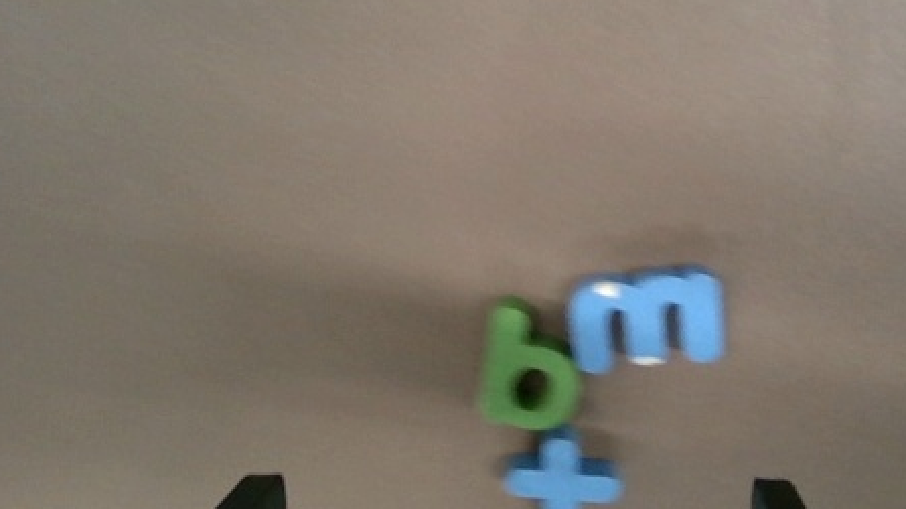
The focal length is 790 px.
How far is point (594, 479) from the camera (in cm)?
20.6
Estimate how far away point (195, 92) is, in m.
0.18
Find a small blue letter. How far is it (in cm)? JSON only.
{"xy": [645, 297], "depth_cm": 19.2}
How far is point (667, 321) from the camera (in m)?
0.20
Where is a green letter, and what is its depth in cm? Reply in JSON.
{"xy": [532, 380], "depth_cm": 20.5}
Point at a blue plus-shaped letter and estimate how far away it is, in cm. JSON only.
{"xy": [558, 479], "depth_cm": 20.6}
